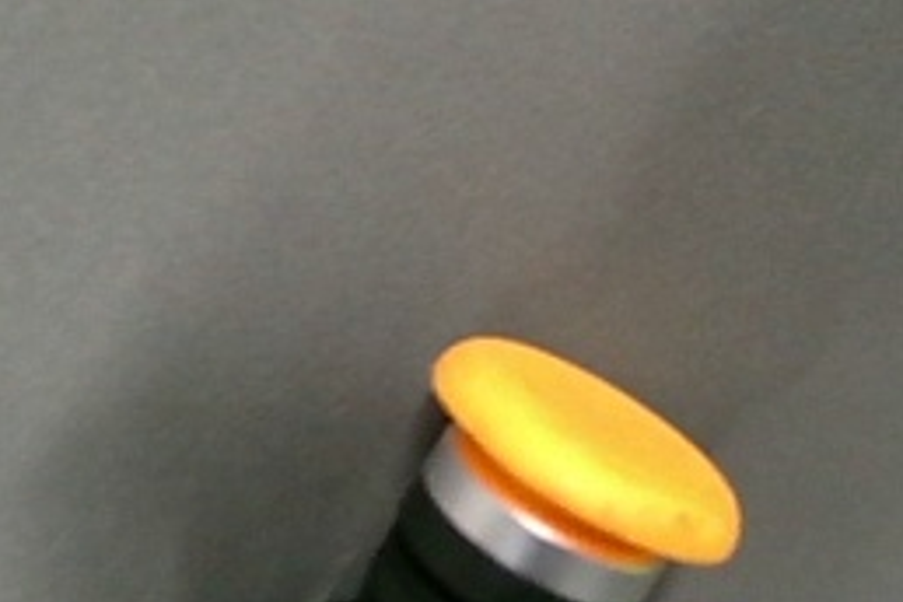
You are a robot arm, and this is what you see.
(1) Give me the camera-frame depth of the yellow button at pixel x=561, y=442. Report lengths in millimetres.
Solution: 143 millimetres
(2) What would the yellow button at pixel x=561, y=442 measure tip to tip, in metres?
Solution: 0.038 metres
